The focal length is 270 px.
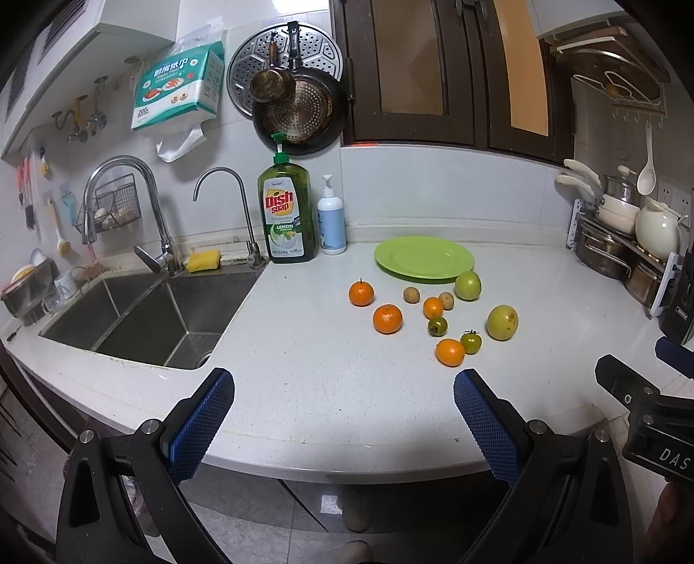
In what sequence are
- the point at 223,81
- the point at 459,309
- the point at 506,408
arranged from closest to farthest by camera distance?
the point at 506,408
the point at 459,309
the point at 223,81

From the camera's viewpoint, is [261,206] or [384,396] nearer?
[384,396]

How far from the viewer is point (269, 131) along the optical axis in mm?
516

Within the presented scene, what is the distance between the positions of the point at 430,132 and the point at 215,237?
0.67 metres

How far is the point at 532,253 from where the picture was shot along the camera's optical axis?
1.959 feet

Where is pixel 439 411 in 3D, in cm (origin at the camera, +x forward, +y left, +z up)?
(25.4, -10.3, -12.6)

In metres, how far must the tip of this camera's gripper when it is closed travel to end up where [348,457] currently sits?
0.15

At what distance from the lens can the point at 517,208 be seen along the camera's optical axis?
611 millimetres

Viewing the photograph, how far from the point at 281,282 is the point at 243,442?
346mm

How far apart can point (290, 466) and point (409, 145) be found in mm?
680

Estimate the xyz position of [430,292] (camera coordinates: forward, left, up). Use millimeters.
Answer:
(458, -154, 4)

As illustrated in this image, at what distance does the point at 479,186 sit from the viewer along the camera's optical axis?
59.4cm

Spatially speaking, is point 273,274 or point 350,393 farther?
point 273,274

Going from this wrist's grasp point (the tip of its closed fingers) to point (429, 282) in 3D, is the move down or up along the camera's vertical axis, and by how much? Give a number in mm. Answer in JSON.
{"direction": "up", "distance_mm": 58}

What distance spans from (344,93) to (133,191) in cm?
70.6

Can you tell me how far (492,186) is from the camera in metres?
0.59

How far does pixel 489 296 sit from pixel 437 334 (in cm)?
16.9

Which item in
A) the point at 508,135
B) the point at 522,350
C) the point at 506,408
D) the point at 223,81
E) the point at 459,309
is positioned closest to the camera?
the point at 506,408

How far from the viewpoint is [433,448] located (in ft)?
0.71

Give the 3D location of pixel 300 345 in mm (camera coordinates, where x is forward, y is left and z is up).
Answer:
(363, 60, -71)

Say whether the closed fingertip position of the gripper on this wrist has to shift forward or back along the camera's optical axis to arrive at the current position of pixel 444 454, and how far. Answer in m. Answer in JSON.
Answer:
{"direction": "forward", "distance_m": 0.079}

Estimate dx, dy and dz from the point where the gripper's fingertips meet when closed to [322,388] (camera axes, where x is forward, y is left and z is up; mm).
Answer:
(166, 24, -74)

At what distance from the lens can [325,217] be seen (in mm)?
574

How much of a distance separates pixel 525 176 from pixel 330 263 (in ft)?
1.95

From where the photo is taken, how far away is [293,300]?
467 millimetres

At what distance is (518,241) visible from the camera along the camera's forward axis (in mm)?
644

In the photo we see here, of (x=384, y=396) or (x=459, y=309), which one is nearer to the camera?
(x=384, y=396)
